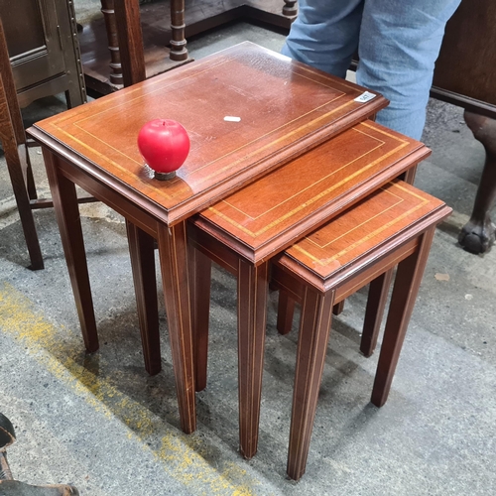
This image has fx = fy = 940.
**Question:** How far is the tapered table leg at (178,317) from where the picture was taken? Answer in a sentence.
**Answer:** From the lens, the tapered table leg at (178,317) is about 1.59 meters away.

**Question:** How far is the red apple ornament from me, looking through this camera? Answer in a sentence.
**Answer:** The distance between the lens and the red apple ornament is 1.45 meters.

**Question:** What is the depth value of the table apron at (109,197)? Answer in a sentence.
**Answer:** The distance between the lens and the table apron at (109,197) is 1.59 meters.

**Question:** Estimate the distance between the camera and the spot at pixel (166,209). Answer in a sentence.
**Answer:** In this image, the depth of the spot at pixel (166,209) is roughly 1.45 meters.

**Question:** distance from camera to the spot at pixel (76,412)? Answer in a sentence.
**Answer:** The camera is separated from the spot at pixel (76,412) by 1.86 meters.

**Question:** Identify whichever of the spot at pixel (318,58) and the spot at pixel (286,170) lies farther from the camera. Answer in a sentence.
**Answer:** Between the spot at pixel (318,58) and the spot at pixel (286,170), the one lying at greater depth is the spot at pixel (318,58).

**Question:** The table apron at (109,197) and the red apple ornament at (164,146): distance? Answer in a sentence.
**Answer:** The actual distance between the table apron at (109,197) and the red apple ornament at (164,146) is close to 0.19 meters.

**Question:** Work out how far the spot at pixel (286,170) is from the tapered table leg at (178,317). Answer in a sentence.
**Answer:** The real-world distance between the spot at pixel (286,170) and the tapered table leg at (178,317) is approximately 0.31 meters.

